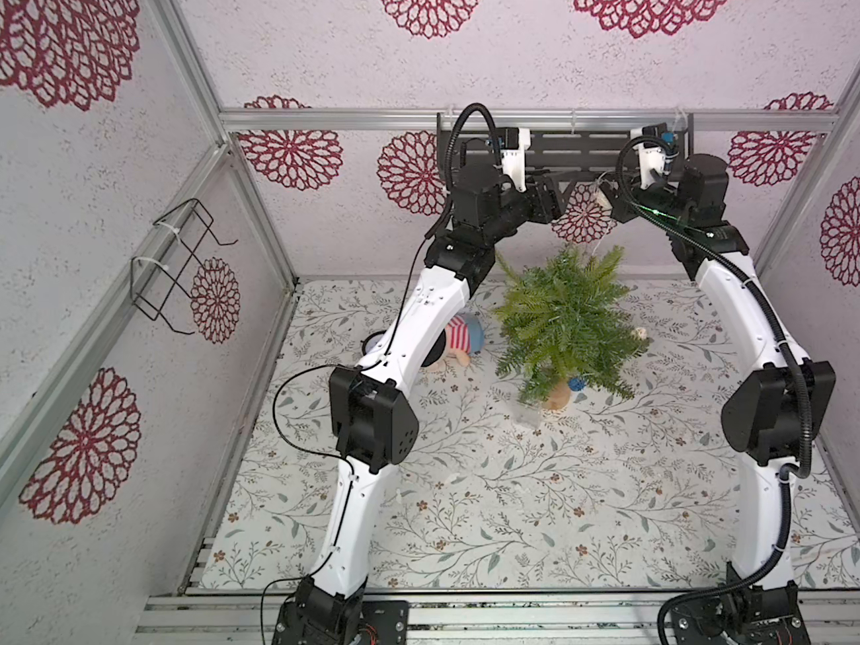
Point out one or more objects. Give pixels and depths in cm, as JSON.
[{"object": "small green christmas tree", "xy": [564, 321], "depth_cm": 76.4}, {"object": "plush doll striped shirt", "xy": [465, 333], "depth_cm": 104.7}, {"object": "clear battery box", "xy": [520, 414], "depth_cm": 96.2}]
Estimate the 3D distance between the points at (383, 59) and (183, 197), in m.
0.423
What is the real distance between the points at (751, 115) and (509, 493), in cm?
85.8
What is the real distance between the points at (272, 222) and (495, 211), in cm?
69.4
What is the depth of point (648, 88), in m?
0.923
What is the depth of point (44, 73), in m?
0.602
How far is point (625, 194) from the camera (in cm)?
76.2
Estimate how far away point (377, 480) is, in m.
0.611
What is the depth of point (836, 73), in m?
0.900
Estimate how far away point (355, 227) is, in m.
1.162
